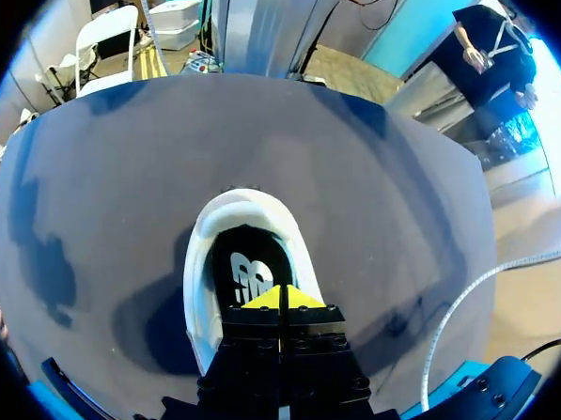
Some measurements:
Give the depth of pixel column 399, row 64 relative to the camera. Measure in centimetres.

158.7cm.

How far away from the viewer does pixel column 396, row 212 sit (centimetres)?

25.9cm.

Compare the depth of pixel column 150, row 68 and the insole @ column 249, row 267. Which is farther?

Pixel column 150, row 68.

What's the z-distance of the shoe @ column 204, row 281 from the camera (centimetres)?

11.7cm.

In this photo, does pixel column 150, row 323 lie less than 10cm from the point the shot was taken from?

No.

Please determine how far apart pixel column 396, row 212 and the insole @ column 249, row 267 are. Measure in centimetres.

23.7cm.

